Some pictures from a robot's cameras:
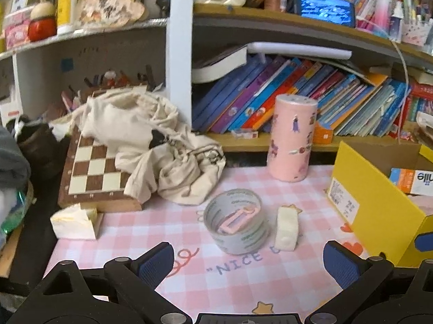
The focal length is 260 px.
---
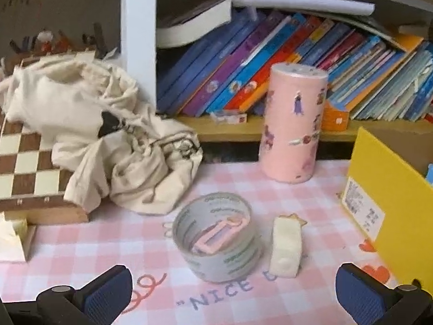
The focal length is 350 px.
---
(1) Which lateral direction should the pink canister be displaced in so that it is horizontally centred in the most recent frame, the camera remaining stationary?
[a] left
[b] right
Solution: [a]
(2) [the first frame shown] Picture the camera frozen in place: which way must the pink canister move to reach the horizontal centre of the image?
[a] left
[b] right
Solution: [a]
